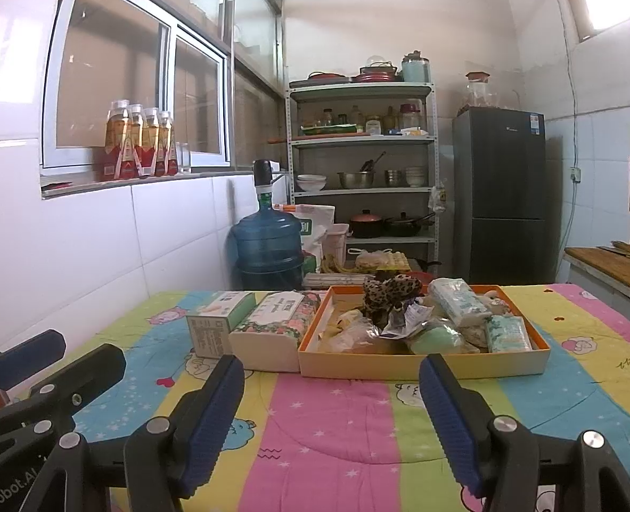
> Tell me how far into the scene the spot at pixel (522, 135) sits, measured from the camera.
65.1 inches from the camera.
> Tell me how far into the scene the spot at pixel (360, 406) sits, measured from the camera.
11.9 inches from the camera.
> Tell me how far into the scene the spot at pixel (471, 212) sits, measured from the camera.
74.7 inches from the camera.
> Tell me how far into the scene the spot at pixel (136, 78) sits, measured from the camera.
29.4 inches from the camera.
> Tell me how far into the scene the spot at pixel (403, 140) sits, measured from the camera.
83.3 inches from the camera.
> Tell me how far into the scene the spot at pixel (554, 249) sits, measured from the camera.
74.6 inches from the camera.
